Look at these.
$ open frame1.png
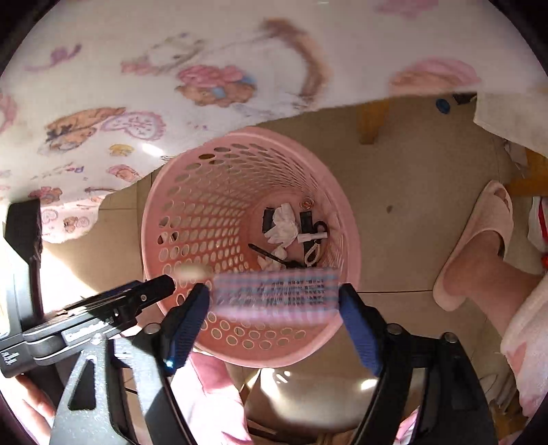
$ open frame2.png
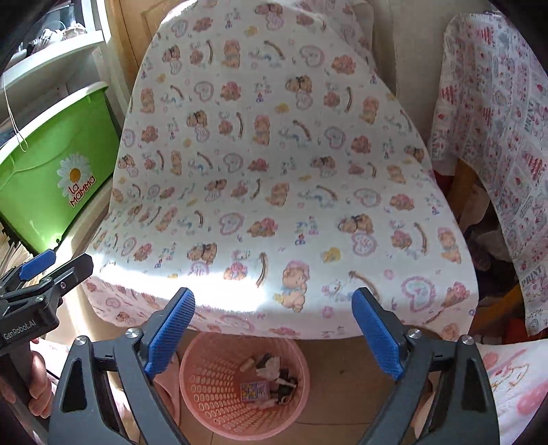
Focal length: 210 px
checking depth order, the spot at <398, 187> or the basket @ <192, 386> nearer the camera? The spot at <398, 187>
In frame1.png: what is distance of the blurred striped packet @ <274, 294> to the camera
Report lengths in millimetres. 108 mm
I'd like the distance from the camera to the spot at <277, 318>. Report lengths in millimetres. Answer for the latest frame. 167 mm
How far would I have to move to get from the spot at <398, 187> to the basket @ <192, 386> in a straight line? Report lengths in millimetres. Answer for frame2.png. 489 mm
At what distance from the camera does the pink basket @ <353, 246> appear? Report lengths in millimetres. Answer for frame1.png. 149 mm
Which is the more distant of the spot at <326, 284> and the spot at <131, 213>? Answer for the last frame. The spot at <131, 213>
